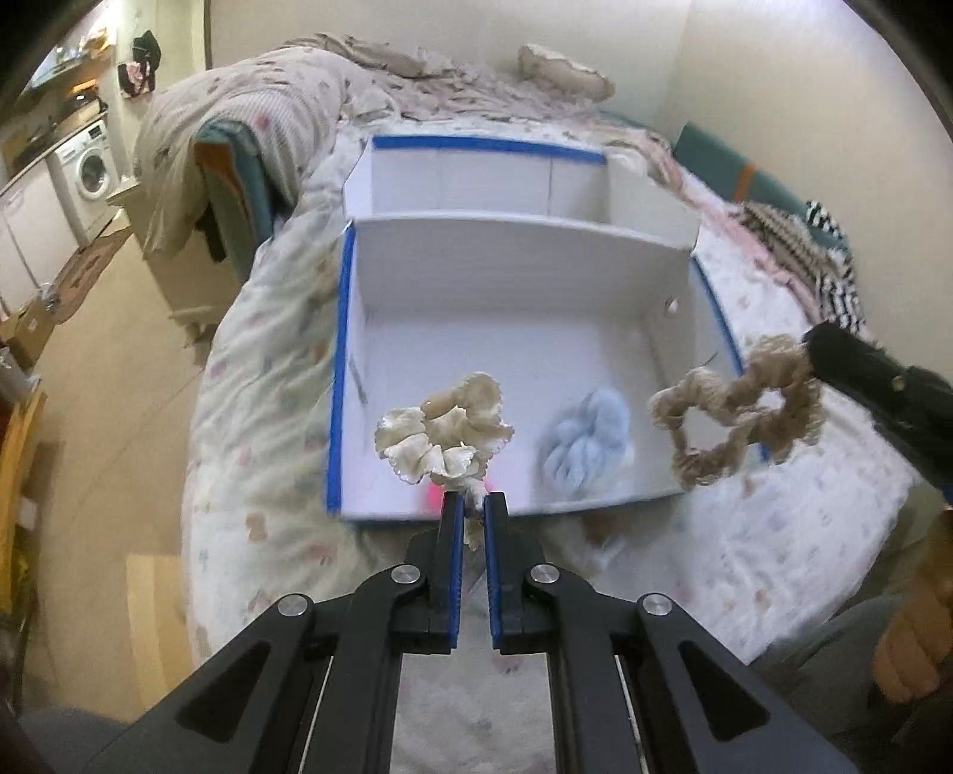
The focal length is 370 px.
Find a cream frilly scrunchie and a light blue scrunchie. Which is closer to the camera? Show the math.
Cream frilly scrunchie: at (443, 432), depth ≈ 12.5 cm
Light blue scrunchie: at (587, 441), depth ≈ 29.9 cm
Depths: 12.5 < 29.9
Closer: cream frilly scrunchie
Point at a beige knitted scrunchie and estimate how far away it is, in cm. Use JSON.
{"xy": [736, 414], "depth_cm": 11.8}
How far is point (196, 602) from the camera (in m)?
0.207
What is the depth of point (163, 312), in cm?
97.2
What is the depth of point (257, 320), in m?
0.352
